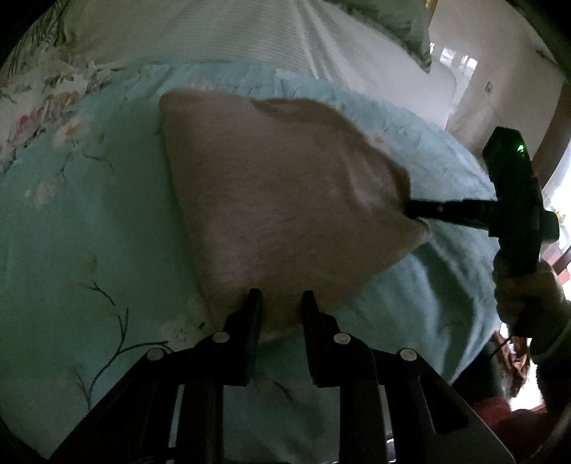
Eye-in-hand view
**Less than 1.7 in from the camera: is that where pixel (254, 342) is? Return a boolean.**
False

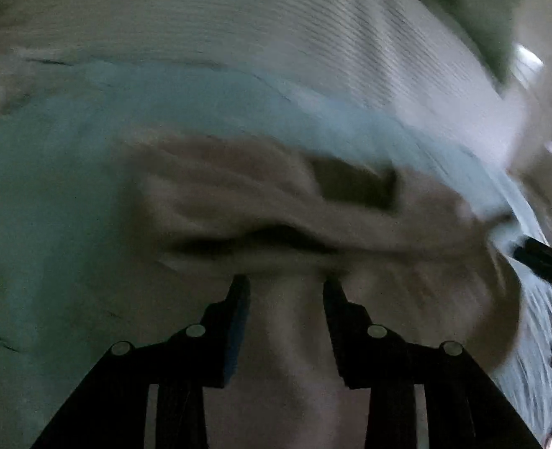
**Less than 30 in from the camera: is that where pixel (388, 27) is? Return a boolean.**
True

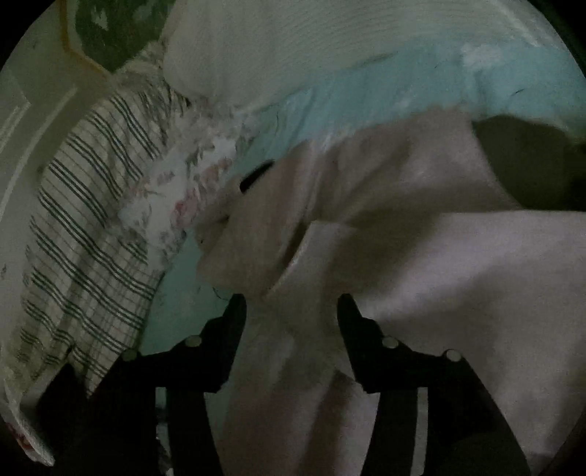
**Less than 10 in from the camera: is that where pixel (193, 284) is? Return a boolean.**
False

